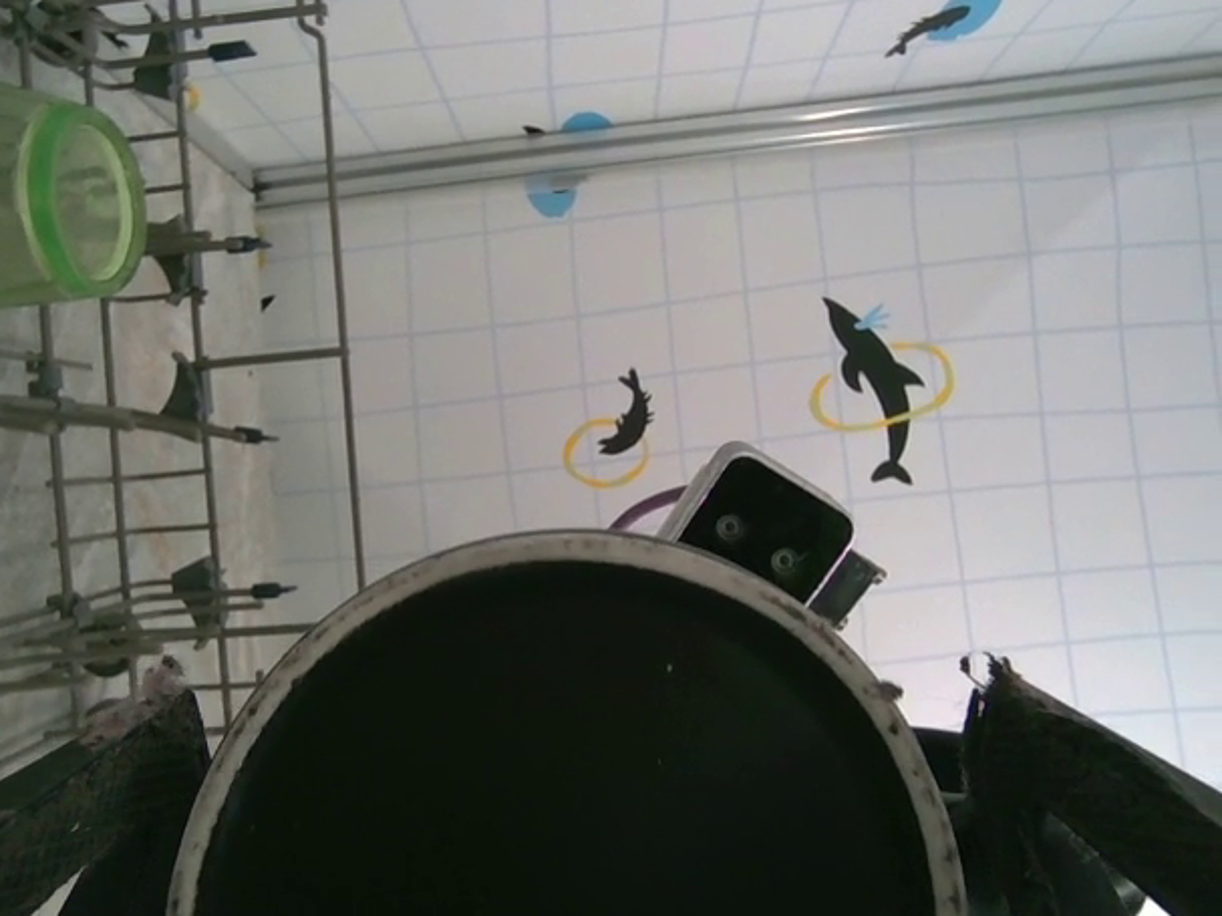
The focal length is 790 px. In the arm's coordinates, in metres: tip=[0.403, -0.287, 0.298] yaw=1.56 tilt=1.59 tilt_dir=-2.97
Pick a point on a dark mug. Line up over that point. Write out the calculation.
Dark mug: at (568, 774)
Spot straight below the gripper: (458, 739)
Offset right in the picture ≈ 0.001 m
Offset up in the picture ≈ -0.007 m
Picture right, in the arm's axes = (cos(yaw), sin(yaw)) = (cos(1.56), sin(1.56)) = (0.011, 1.000)
Picture up, in the arm's axes = (-sin(yaw), cos(yaw)) = (-1.000, 0.011)
Move = offset right × picture right + offset up × picture up = 0.001 × (0.011, 1.000) + (-0.007) × (-1.000, 0.011) = (0.007, 0.001) m
Target = tip + move = (0.403, -0.287) + (0.007, 0.001) = (0.410, -0.286) m
Distance to move = √(0.007² + 0.001²) = 0.007 m
Already lined up (within 0.02 m)? 0.007 < 0.02, so yes
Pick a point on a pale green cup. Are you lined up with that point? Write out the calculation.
Pale green cup: at (33, 190)
Spot straight below the gripper: (458, 739)
Offset right in the picture ≈ -0.088 m
Offset up in the picture ≈ 0.166 m
Picture right, in the arm's axes = (cos(yaw), sin(yaw)) = (cos(1.56), sin(1.56)) = (0.011, 1.000)
Picture up, in the arm's axes = (-sin(yaw), cos(yaw)) = (-1.000, 0.011)
Move = offset right × picture right + offset up × picture up = -0.088 × (0.011, 1.000) + 0.166 × (-1.000, 0.011) = (-0.167, -0.086) m
Target = tip + move = (0.403, -0.287) + (-0.167, -0.086) = (0.236, -0.373) m
Distance to move = √((-0.167)² + (-0.086)²) = 0.188 m
Lined up (within 0.02 m)? 0.188 ≥ 0.02, so no
